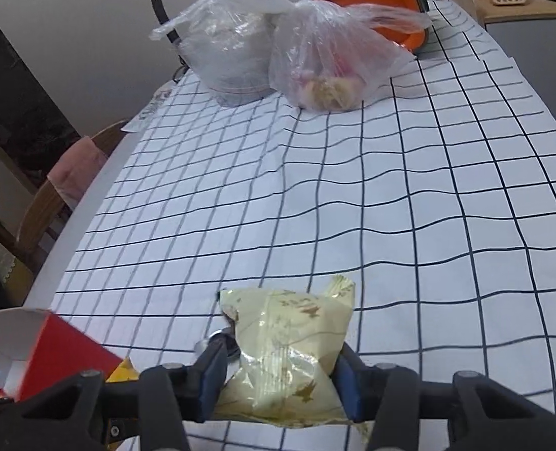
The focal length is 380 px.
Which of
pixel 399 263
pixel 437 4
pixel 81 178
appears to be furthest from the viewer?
pixel 81 178

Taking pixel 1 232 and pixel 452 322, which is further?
pixel 1 232

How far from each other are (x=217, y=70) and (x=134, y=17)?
530mm

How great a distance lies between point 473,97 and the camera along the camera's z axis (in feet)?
1.338

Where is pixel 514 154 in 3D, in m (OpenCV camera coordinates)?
(0.236, -0.077, 0.321)

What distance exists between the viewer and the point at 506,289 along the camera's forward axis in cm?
23.8

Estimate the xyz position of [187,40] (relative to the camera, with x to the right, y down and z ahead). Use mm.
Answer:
(-165, -344, 622)

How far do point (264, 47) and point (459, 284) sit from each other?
1.598 ft

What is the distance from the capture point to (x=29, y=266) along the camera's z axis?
1793 millimetres

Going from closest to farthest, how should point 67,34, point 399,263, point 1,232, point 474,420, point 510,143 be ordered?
1. point 474,420
2. point 399,263
3. point 510,143
4. point 67,34
5. point 1,232

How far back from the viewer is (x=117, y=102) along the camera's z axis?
1.130 metres

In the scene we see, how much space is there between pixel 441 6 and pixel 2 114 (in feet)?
11.768

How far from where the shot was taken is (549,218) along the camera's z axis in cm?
25.9

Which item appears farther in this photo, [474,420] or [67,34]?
[67,34]

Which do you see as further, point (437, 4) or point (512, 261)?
point (437, 4)

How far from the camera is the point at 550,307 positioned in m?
0.212

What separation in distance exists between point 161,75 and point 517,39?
3.085 feet

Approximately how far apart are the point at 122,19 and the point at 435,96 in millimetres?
914

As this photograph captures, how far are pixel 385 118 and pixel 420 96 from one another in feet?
0.213

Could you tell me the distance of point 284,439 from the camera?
0.234 m

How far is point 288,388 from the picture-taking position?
11.2 cm

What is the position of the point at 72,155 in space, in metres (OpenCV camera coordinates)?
(-0.517, -0.188, 0.842)

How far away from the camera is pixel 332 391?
0.366 ft
